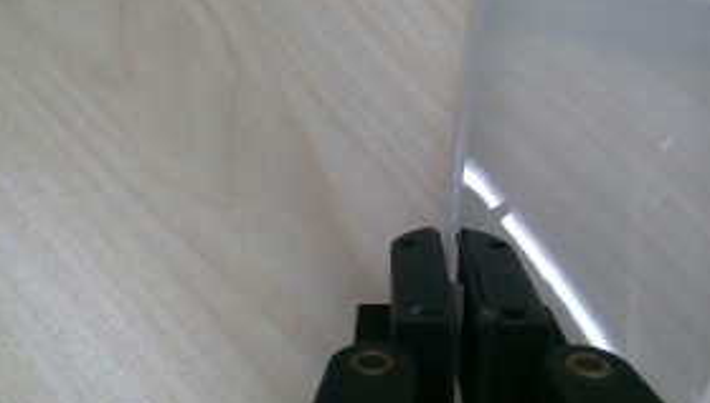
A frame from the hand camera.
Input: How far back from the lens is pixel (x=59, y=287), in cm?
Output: I'd say 11.5 centimeters.
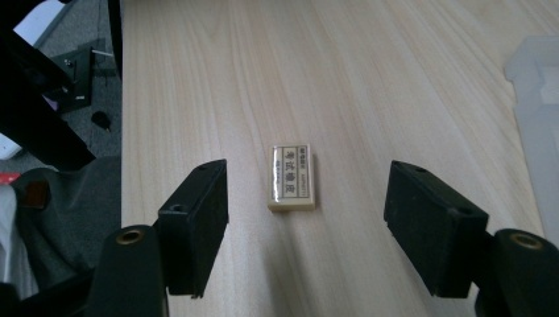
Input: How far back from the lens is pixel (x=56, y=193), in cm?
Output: I'd say 26.3 centimeters.
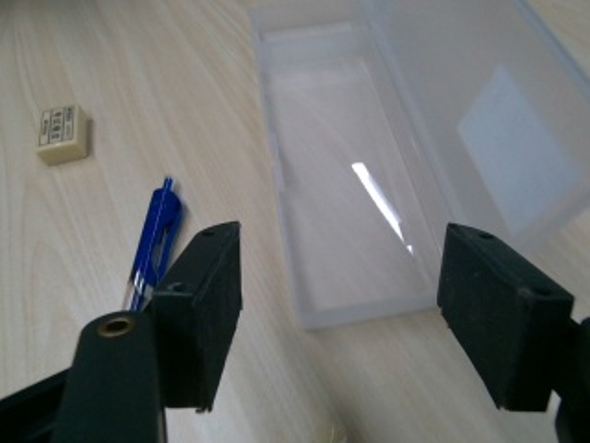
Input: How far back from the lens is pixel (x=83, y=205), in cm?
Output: I'd say 20.8 centimeters.
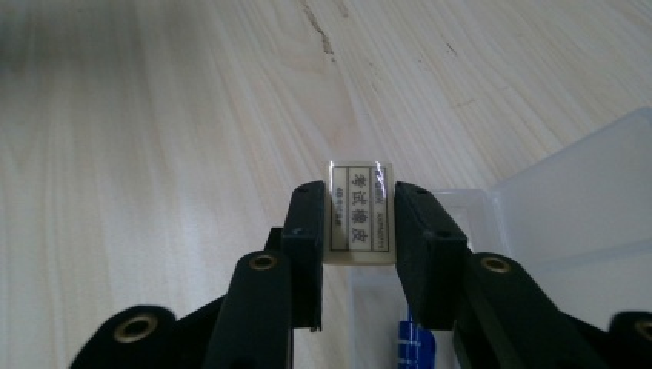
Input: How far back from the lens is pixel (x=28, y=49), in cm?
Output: I'd say 22.4 centimeters.
